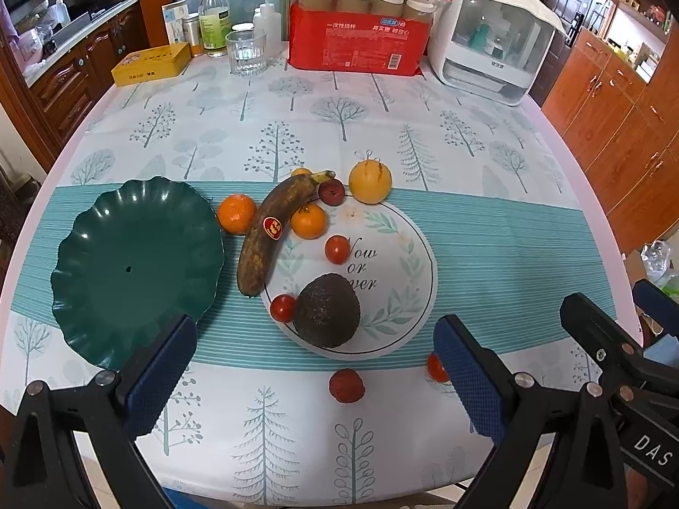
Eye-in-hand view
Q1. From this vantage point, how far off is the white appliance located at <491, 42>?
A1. 17.0 in.

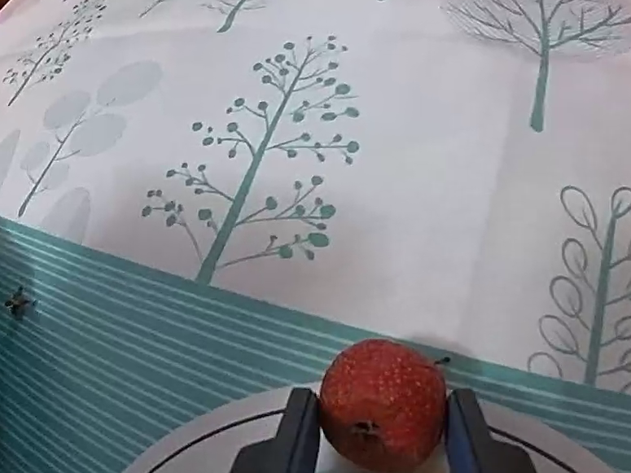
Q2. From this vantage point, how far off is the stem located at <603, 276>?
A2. 5.6 in.

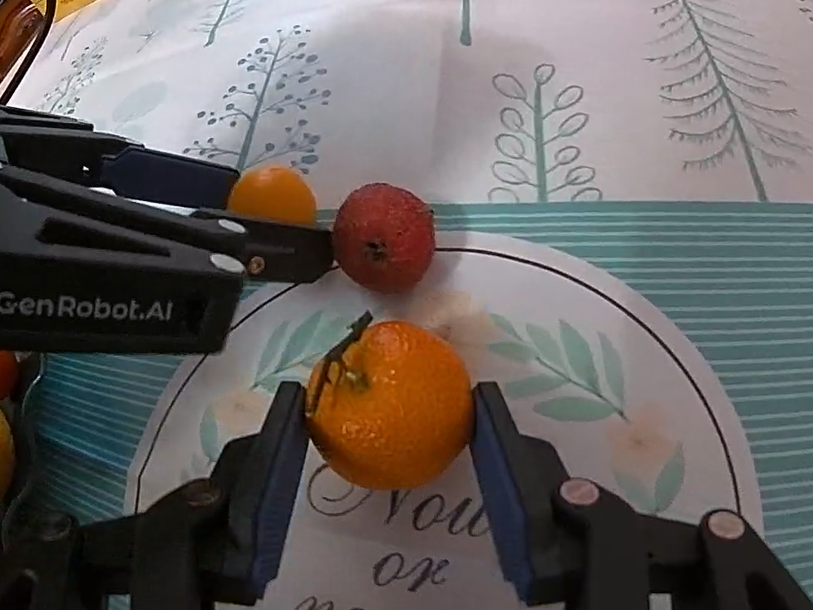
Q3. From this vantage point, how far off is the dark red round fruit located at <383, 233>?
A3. 5.8 in.

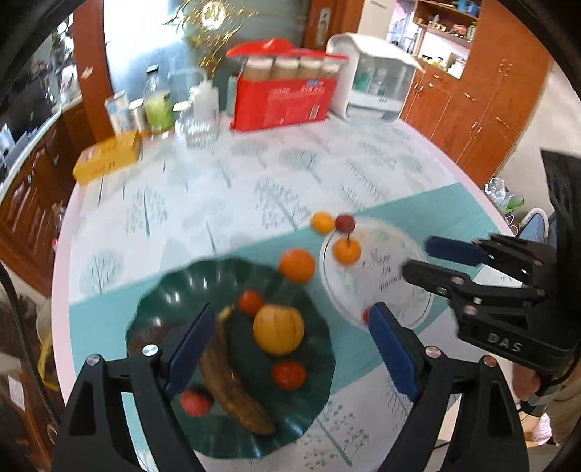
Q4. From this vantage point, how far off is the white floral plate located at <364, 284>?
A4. 12.1 in.

